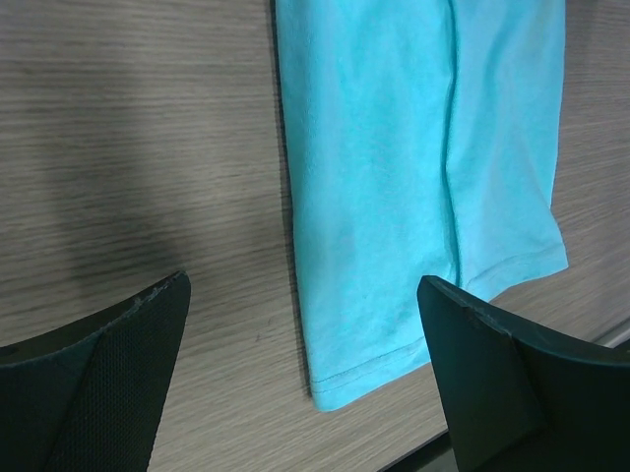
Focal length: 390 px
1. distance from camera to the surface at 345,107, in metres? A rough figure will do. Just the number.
0.17
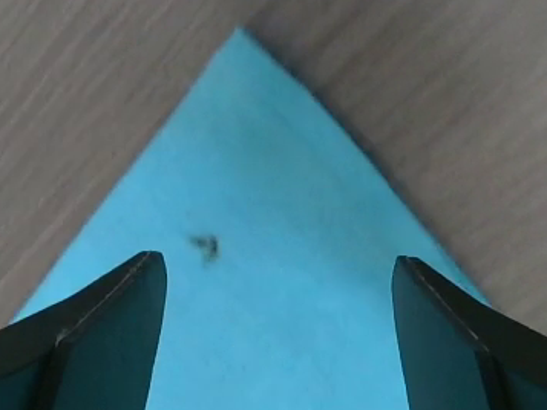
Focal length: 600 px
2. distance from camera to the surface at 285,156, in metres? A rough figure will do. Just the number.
0.20
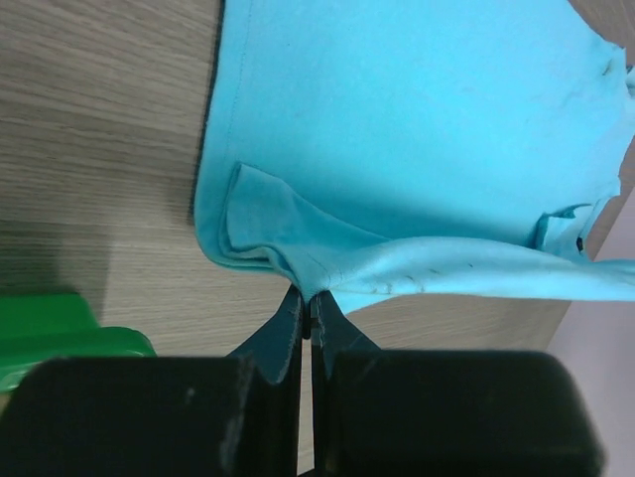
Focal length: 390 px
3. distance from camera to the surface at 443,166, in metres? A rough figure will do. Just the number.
0.30
